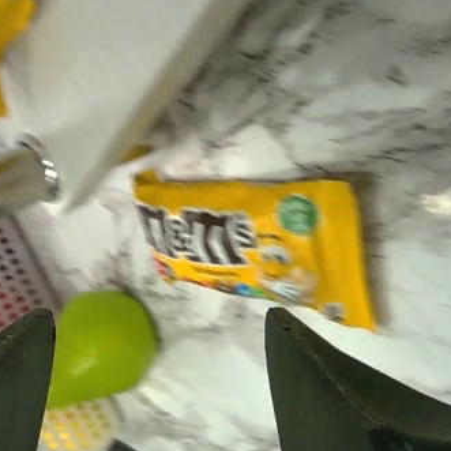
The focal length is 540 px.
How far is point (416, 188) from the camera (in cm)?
17.1
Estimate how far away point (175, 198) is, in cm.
24.9
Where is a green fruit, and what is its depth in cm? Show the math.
Position in the image: (104, 339)
Edges: (98, 396), (113, 292)
Size in the image = sqrt((113 - 98)^2 + (396 - 292)^2) = 105 px
Real size ≈ 6.9 cm
Depth = focal length * real size / size in the image = 540 * 6.9 / 105 = 35.5 cm
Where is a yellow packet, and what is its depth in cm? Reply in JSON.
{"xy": [280, 241], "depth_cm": 20.8}
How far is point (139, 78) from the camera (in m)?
0.14
